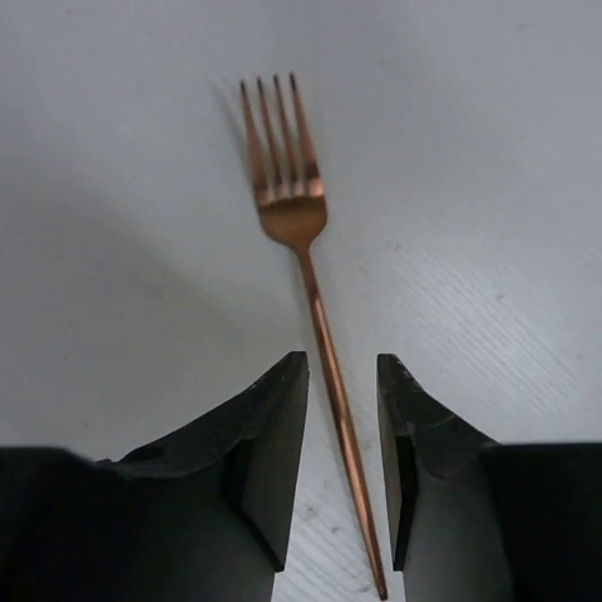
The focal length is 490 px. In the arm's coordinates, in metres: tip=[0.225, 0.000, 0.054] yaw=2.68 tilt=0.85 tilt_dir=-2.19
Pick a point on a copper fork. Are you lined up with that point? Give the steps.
Copper fork: at (292, 213)
Going straight down, the gripper lands at: (332, 342)
Offset right in the image ≈ -0.015 m
Offset up in the image ≈ 0.051 m
Image right, in the arm's axes = (cos(yaw), sin(yaw)) = (cos(2.68), sin(2.68)) = (-0.895, 0.445)
Image up, in the arm's axes = (-sin(yaw), cos(yaw)) = (-0.445, -0.895)
Move = offset right · image right + offset up · image up = -0.015 · (-0.895, 0.445) + 0.051 · (-0.445, -0.895) = (-0.009, -0.052) m
Target = tip + move = (0.225, 0.000) + (-0.009, -0.052) = (0.216, -0.052) m
Distance to move = √((-0.009)² + (-0.052)²) = 0.053 m
Lined up (within 0.02 m)? 0.053 ≥ 0.02, so no
